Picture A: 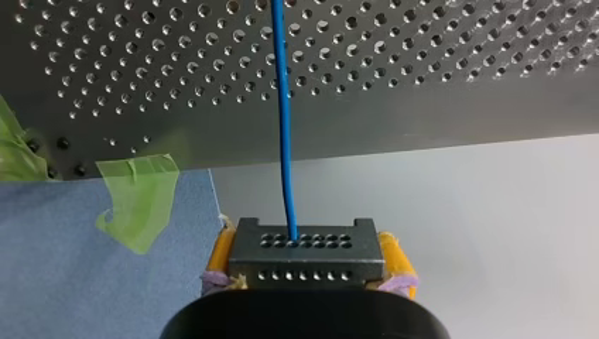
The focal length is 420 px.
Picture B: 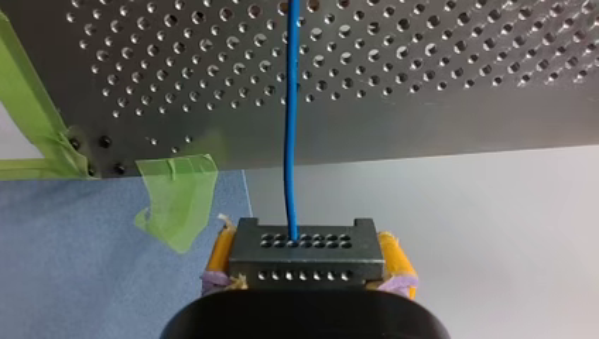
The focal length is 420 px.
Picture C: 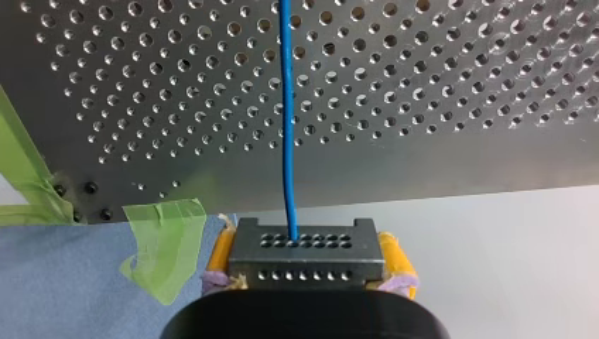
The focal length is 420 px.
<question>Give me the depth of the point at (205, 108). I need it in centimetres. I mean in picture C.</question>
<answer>Approx. 31.5 cm</answer>
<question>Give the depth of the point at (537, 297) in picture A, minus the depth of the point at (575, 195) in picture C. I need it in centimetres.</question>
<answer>16.7 cm</answer>
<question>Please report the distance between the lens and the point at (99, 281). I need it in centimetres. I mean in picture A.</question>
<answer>Approx. 52.1 cm</answer>
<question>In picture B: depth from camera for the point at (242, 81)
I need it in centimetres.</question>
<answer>Approx. 32.8 cm</answer>
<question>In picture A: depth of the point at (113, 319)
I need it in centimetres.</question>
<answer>Approx. 54.5 cm</answer>
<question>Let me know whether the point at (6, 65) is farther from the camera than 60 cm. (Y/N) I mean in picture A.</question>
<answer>N</answer>
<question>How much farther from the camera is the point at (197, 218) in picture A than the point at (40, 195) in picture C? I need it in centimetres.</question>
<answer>12.4 cm</answer>
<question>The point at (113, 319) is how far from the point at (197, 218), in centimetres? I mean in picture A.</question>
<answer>Approx. 18.4 cm</answer>
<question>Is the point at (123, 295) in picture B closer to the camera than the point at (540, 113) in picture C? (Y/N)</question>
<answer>N</answer>
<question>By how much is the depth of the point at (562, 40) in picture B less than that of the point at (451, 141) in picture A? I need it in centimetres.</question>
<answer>7.0 cm</answer>
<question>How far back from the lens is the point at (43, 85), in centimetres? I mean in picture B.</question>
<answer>Approx. 33.8 cm</answer>
